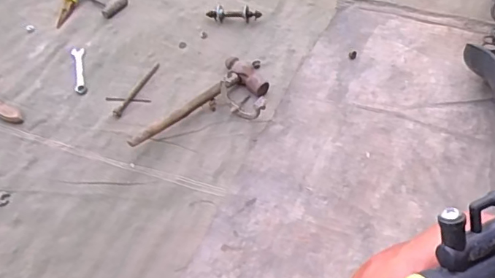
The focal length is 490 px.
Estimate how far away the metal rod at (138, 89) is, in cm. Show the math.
Endpoints: (160, 65), (113, 117)
Real size ≈ 15.7 cm
Size in the image = √((160 - 113)² + (117 - 65)²) = 70 px
Depth = focal length · real size / size in the image = 490 · 15.7 / 70 = 109.9 cm
